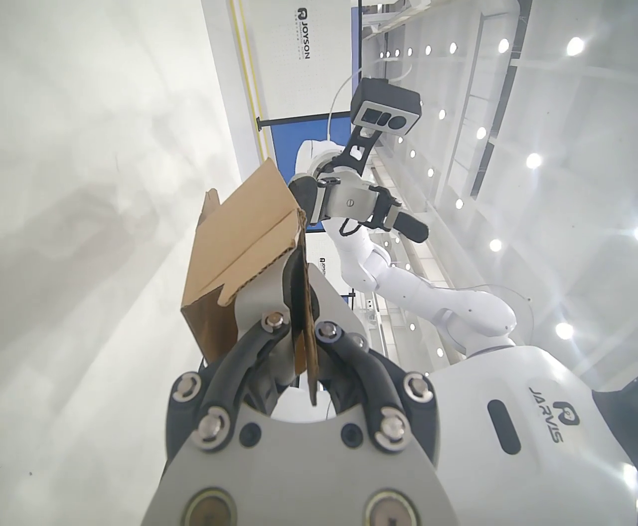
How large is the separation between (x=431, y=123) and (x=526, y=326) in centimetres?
474.5

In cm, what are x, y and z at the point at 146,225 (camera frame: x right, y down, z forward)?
(-18.5, -4.8, 27.3)

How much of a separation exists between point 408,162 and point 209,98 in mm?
7206

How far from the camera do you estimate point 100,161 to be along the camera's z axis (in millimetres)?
211

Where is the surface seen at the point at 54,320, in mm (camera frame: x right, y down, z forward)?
(-193, 41, 170)

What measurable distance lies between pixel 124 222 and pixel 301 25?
2.87 m

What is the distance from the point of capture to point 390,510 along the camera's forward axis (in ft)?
0.14

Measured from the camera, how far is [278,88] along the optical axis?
2.44 meters

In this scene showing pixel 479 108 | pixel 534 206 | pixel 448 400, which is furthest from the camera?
pixel 479 108

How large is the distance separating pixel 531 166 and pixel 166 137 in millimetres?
5045

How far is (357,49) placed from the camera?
217.7cm

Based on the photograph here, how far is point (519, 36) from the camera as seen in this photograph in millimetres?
3178

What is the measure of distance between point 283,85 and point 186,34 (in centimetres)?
258.7

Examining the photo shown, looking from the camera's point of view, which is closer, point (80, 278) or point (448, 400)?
point (80, 278)

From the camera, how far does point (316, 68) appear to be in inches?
90.33

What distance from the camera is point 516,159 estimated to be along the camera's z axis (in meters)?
3.69

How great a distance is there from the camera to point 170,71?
0.31 metres

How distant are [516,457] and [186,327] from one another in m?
0.47

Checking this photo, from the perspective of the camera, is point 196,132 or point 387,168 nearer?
point 196,132

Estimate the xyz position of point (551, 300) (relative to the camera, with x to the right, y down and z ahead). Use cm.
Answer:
(373.1, 50.4, 337.7)

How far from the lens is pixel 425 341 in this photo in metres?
4.96

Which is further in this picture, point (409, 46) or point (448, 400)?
point (409, 46)

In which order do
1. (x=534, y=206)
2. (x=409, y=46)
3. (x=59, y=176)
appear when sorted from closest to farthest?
(x=59, y=176) < (x=534, y=206) < (x=409, y=46)
